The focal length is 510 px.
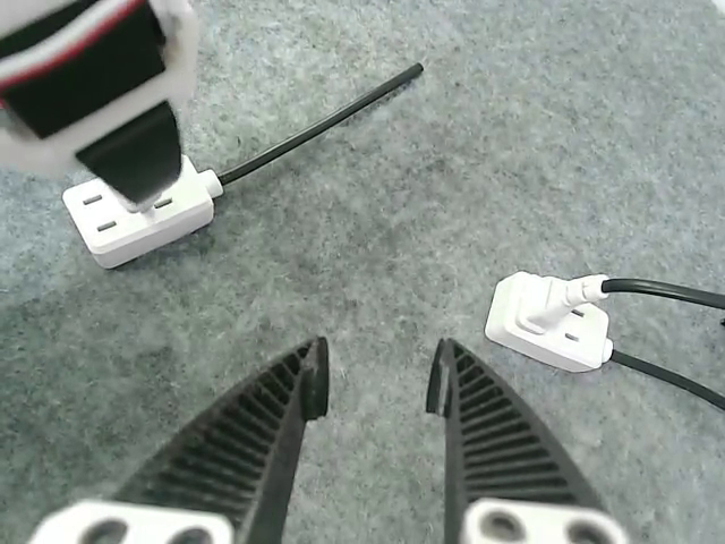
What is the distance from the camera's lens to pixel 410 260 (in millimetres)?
237

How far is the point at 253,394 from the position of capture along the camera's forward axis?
0.107 m

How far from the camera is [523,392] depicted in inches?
8.95

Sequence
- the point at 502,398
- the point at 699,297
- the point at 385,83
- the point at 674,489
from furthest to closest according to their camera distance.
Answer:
the point at 385,83
the point at 674,489
the point at 699,297
the point at 502,398

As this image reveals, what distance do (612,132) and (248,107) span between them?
203 mm

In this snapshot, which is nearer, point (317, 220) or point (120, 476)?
point (120, 476)

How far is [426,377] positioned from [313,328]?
0.053m

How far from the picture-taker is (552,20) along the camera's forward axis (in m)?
0.317

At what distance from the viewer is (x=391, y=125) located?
262mm

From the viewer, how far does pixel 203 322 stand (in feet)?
0.679

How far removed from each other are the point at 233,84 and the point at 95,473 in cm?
17.9

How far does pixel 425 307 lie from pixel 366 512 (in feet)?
0.287

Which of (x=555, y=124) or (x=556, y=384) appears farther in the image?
(x=555, y=124)

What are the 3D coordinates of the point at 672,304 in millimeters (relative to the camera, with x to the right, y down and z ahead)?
(153, 16, 262)

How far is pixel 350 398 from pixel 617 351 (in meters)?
0.130

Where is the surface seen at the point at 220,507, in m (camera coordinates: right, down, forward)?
(-0.023, 0.036, 0.078)

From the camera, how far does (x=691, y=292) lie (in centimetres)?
16.5

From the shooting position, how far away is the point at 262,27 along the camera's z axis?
0.867ft

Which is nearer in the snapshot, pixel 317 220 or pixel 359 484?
pixel 359 484

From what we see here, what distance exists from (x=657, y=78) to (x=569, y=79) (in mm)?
65

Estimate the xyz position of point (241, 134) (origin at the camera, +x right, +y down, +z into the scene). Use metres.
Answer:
(-0.062, -0.065, 0.240)

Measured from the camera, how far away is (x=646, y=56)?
0.326 m

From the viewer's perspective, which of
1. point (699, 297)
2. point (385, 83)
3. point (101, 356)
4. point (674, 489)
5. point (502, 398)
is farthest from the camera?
point (385, 83)
